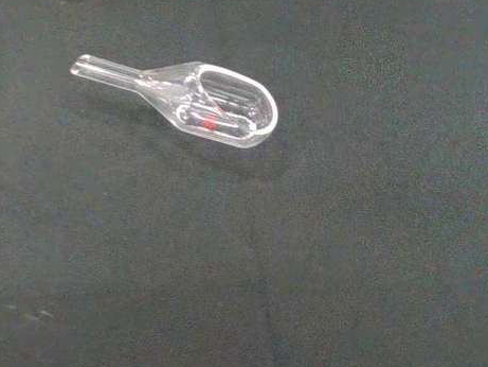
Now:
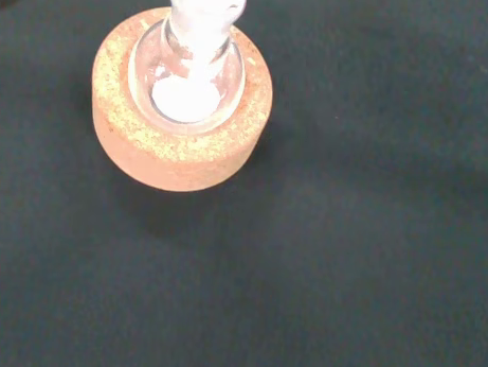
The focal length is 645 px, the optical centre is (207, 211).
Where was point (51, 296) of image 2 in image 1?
out of view
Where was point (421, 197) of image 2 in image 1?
out of view
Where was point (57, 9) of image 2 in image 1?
out of view
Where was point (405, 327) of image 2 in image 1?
out of view
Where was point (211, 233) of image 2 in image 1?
out of view
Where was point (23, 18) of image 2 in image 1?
out of view
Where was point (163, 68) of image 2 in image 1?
out of view
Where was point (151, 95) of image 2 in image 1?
out of view
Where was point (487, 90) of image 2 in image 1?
[31, 347]
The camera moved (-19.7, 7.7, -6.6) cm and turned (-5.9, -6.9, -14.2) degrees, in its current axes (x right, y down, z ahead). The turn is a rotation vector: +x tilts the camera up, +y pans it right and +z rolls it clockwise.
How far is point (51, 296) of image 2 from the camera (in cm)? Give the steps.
In image 1: out of view, so can't triangulate
Estimated depth ≈ 26.6 cm
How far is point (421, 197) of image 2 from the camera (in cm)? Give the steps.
In image 1: out of view, so can't triangulate
Estimated depth ≈ 31.5 cm
